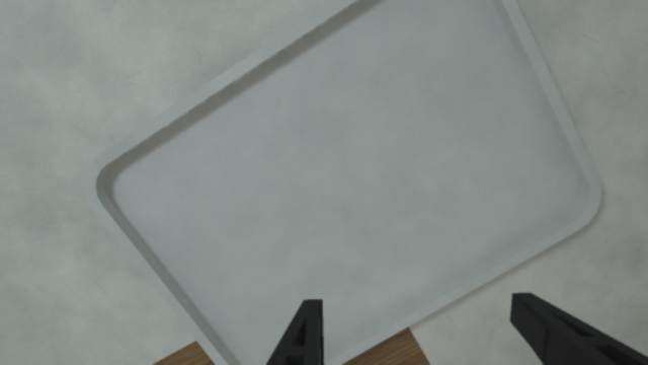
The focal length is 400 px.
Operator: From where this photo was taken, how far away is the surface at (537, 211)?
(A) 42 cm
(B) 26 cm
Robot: B
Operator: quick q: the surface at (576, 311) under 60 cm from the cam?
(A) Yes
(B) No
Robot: A
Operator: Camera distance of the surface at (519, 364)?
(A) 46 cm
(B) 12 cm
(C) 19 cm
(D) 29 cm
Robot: D
